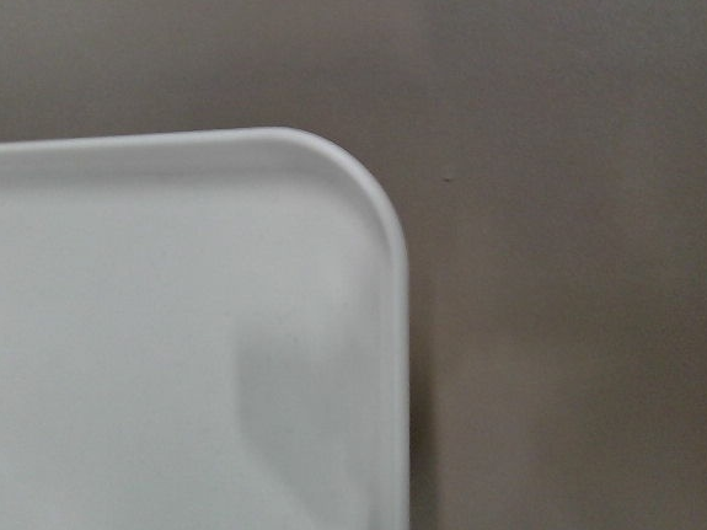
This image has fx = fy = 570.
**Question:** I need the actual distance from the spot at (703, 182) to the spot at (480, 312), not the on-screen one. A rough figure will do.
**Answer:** 4 inches

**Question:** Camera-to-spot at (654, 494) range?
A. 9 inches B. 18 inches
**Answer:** A.

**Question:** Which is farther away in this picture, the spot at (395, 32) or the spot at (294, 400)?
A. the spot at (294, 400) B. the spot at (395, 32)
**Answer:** B.

